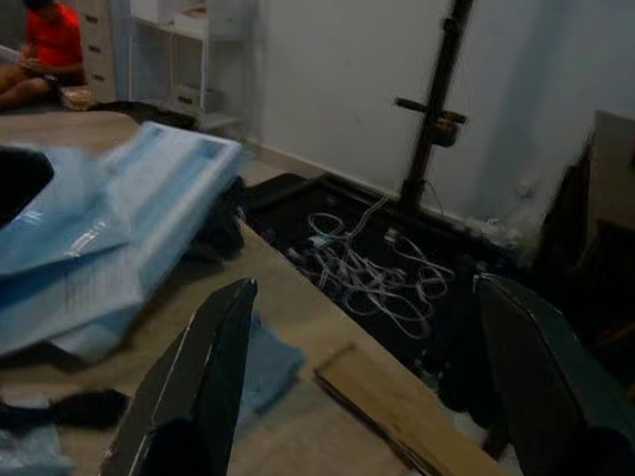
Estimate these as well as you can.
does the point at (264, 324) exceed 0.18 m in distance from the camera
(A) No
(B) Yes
(B)
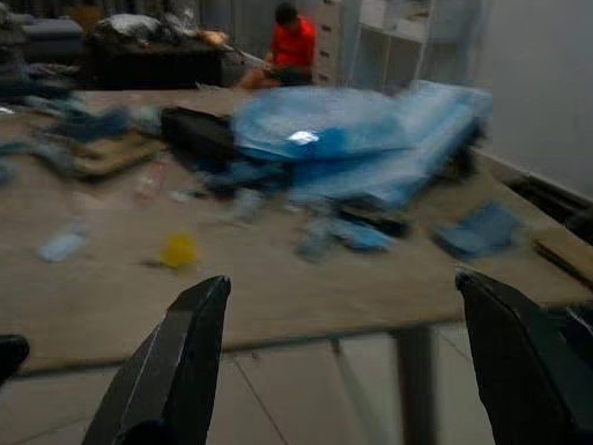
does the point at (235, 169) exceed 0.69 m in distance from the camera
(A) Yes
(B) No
(B)
